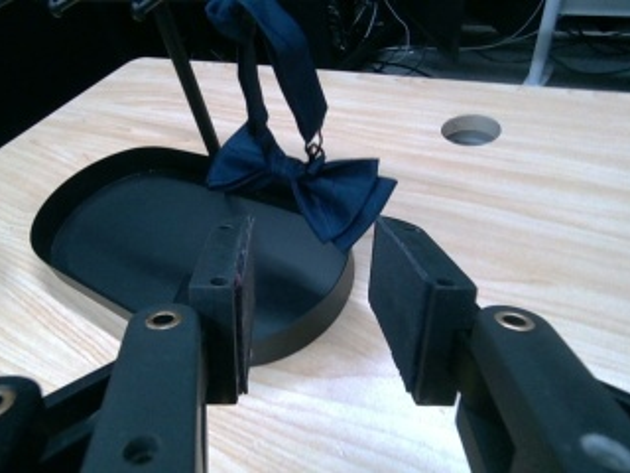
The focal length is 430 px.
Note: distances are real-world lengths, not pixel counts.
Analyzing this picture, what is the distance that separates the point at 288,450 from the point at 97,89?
59.7cm

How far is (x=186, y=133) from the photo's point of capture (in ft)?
1.567

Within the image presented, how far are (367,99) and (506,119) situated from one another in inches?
5.47

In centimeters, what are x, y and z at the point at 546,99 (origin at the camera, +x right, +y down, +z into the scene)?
(21.0, -12.5, 40.8)

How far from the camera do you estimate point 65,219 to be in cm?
39.4

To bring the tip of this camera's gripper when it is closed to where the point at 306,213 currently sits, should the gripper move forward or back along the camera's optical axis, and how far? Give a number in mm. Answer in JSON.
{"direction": "forward", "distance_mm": 127}

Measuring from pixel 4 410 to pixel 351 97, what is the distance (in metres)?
0.459

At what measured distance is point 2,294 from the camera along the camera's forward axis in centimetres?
34.2

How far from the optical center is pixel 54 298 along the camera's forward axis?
1.082 feet

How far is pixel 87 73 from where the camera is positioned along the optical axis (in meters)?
1.170

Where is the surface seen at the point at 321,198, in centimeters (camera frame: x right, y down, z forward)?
(0.3, -2.1, 24.2)

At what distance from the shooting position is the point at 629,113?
1.234ft

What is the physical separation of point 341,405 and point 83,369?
0.176 m

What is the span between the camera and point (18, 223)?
1.345 feet

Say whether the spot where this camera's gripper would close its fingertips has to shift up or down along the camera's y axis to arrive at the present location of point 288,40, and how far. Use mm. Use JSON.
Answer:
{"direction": "up", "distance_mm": 94}

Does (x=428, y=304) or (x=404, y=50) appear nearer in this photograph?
(x=428, y=304)

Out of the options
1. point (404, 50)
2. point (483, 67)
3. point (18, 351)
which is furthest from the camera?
point (404, 50)

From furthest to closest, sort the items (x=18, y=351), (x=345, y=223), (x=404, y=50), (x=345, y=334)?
(x=404, y=50) > (x=18, y=351) > (x=345, y=334) > (x=345, y=223)

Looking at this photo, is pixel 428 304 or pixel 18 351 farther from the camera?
pixel 18 351

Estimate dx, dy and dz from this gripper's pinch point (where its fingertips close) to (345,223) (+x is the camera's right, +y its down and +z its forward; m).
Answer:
(0.017, -0.013, 0.118)

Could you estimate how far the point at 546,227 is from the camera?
12.00 inches

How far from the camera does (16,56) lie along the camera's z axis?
0.964 metres

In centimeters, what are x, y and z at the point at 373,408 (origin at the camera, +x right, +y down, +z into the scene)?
(3.1, 9.4, 23.6)

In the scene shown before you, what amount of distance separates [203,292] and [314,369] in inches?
7.81

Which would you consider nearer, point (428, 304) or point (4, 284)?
point (428, 304)

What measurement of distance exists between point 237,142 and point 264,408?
16.0 cm

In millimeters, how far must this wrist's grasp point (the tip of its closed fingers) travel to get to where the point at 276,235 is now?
224
